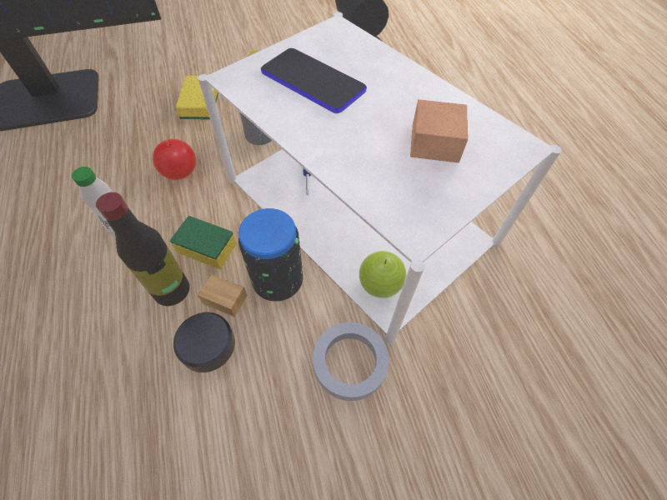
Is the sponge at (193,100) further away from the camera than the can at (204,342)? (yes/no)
yes
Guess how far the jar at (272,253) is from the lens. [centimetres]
The camera is 55.3cm from the jar at (272,253).
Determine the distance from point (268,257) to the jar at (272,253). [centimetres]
Just about 1.0cm.
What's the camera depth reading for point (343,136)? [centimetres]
It's about 55.5cm away.
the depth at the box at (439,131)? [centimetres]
It's about 50.3cm away.
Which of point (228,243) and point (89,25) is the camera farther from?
Looks like point (89,25).
